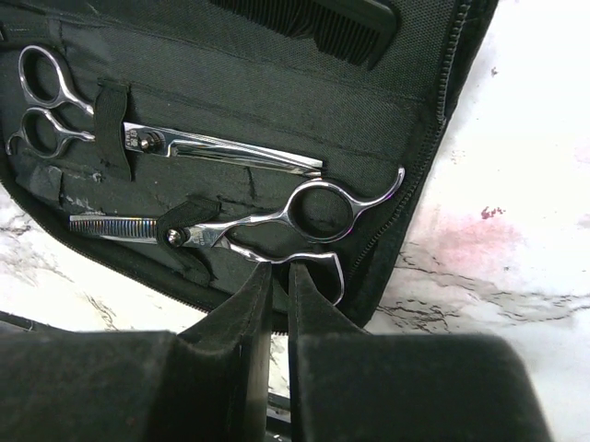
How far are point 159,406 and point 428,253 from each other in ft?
0.381

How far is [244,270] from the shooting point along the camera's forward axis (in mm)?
158

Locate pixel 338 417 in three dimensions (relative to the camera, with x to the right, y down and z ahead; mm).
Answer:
(3, 16, 29)

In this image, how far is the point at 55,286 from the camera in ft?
0.731

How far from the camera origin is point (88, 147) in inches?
6.55

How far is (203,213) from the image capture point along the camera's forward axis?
0.151 meters

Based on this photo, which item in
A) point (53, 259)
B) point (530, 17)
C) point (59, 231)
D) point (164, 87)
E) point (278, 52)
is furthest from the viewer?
point (53, 259)

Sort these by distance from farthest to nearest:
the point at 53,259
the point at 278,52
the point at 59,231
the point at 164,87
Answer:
the point at 53,259
the point at 59,231
the point at 164,87
the point at 278,52

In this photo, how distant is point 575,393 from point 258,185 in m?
0.139

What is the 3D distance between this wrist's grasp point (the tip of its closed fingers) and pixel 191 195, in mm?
51

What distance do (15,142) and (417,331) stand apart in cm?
21.3

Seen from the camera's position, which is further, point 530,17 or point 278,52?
point 278,52

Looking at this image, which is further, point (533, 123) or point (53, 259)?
point (53, 259)

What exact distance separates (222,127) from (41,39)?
0.309ft

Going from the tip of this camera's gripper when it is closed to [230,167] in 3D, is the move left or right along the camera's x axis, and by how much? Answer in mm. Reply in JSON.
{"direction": "left", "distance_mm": 20}

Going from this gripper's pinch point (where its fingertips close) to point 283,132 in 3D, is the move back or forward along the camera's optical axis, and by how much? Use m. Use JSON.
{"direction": "back", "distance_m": 0.019}

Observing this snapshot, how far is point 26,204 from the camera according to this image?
190mm

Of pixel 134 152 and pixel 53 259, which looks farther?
pixel 53 259

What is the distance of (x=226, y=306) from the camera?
96 mm

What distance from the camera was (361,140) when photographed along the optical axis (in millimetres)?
121

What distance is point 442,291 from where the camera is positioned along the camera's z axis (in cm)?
13.5

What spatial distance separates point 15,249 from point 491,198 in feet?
0.870

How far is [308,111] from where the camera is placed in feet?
0.409

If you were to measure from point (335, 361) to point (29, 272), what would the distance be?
0.263m

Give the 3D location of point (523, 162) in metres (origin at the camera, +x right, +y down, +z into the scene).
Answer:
(0.071, -0.019, 0.112)

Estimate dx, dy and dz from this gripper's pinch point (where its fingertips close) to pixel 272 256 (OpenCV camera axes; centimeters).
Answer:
(-0.4, -0.6, 0.1)

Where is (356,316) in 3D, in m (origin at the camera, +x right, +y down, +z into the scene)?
(0.024, 0.038, 0.146)
